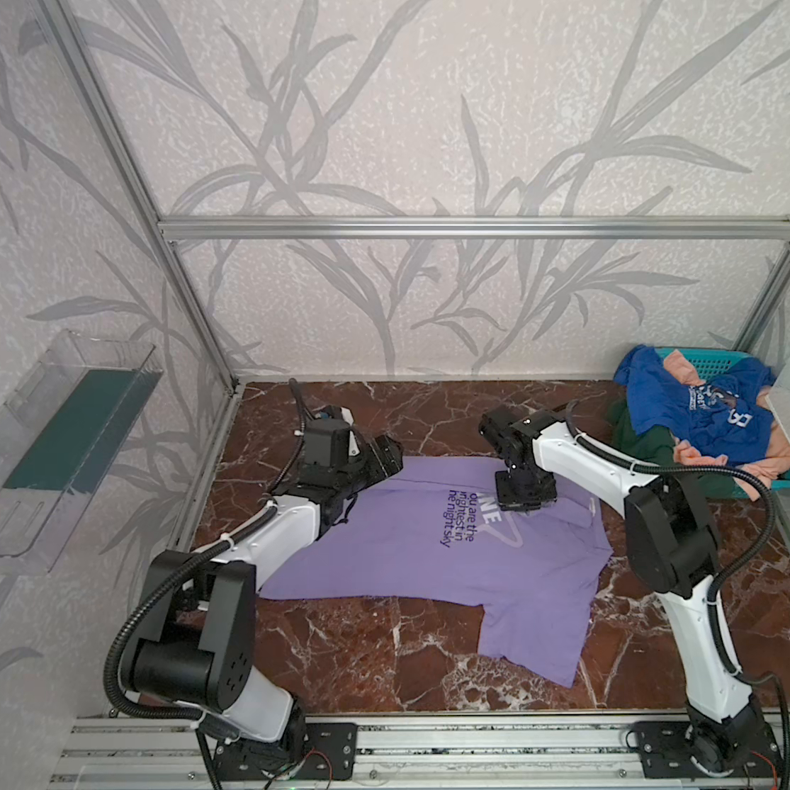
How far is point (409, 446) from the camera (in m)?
1.123
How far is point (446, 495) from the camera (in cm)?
103.7
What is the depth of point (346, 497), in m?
0.803
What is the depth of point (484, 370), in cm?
127.6
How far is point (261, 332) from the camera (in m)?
1.181
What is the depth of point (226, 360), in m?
1.221
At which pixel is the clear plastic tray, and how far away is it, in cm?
(91, 391), 78.3 cm
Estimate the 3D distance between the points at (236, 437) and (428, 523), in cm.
47.7
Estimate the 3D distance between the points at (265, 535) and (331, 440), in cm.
19.1
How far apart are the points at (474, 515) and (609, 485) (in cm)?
41.6
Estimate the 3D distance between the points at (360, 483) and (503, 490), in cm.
25.2
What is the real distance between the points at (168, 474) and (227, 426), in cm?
18.0
